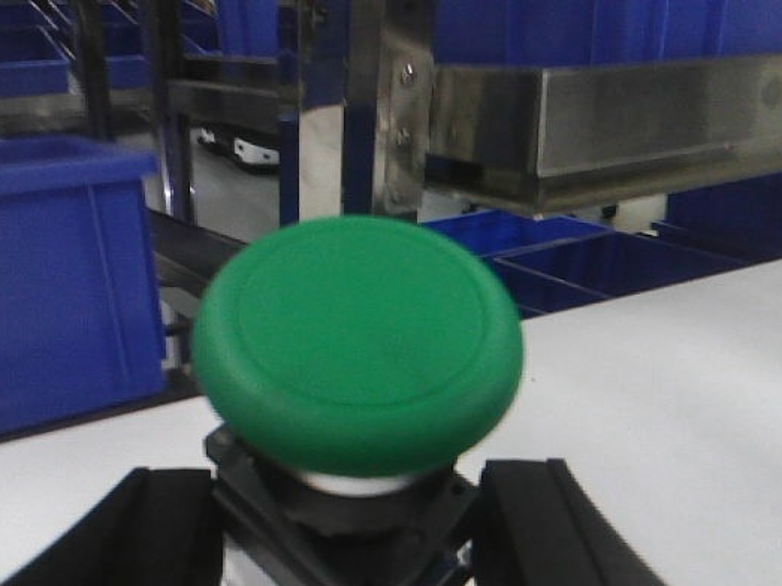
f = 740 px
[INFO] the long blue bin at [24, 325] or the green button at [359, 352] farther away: The long blue bin
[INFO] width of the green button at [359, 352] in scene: 1.6 inches
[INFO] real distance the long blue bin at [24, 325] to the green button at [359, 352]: 17.7 inches
